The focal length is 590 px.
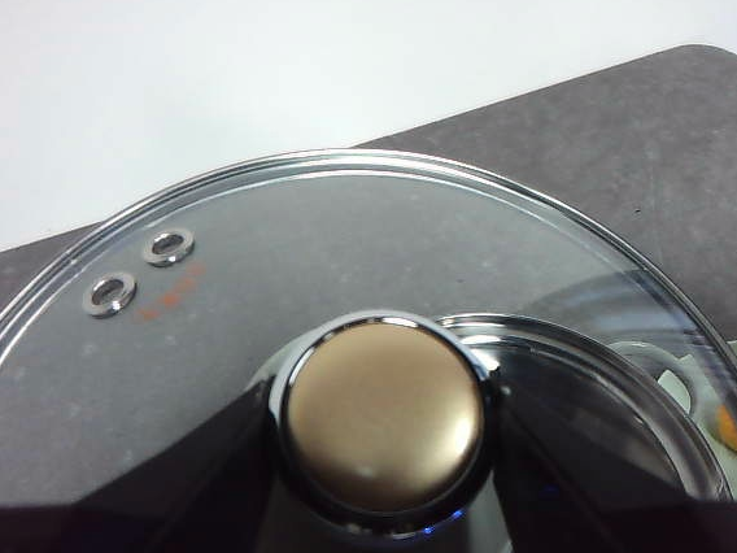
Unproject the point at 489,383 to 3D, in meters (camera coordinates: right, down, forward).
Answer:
(0.024, 0.021, 0.117)

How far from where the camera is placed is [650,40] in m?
0.889

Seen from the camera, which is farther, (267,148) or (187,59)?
(267,148)

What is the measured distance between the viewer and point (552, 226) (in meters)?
0.215

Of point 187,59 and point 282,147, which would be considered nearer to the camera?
point 187,59

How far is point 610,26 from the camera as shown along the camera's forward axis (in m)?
0.846

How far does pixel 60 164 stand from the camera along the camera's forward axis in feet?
2.214

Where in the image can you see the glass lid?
(348, 234)

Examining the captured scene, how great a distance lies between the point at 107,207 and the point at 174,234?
0.574m

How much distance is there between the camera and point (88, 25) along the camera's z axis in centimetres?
60.0

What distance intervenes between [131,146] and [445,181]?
0.562 m

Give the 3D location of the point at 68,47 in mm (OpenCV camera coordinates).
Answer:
(-304, -232, 605)

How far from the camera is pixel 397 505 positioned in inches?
3.88

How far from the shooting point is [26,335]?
0.197 m

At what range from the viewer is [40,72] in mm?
610

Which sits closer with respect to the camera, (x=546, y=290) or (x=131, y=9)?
(x=546, y=290)

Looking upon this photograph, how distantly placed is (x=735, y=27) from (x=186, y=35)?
2.798ft

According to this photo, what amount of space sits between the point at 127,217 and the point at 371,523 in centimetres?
15.7
